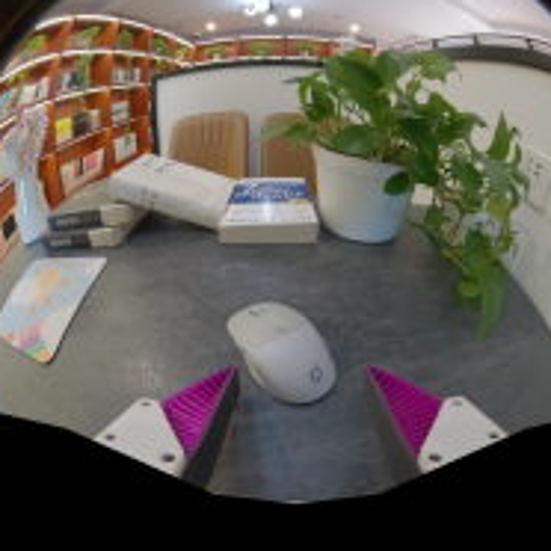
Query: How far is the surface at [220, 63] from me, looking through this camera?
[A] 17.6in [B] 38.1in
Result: [B] 38.1in
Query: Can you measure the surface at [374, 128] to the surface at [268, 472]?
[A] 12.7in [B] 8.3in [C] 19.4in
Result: [A] 12.7in
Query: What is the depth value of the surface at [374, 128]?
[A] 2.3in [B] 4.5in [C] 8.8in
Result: [C] 8.8in
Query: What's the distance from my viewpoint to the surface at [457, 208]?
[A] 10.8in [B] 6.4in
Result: [A] 10.8in
